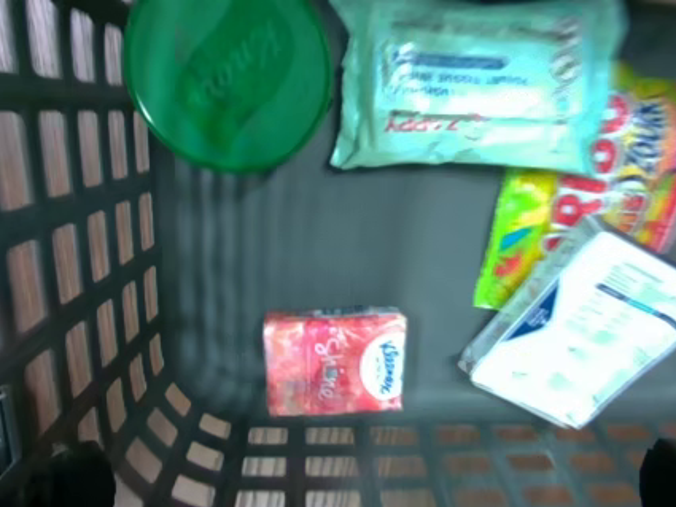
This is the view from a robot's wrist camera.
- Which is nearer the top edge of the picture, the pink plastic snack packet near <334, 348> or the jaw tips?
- the pink plastic snack packet near <334, 348>
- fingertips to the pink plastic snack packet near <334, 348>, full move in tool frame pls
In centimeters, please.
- left: 2.4 cm / down: 7.6 cm / forward: 15.9 cm
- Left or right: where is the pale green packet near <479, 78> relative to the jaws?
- right
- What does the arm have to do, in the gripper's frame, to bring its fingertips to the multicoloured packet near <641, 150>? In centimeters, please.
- right: 12.4 cm / up: 2.3 cm / forward: 17.9 cm
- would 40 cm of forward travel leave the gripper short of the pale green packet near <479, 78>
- no
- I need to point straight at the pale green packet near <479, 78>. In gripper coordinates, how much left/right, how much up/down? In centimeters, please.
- right: 4.3 cm / up: 5.5 cm
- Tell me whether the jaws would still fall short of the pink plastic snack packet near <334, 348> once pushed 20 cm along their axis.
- no
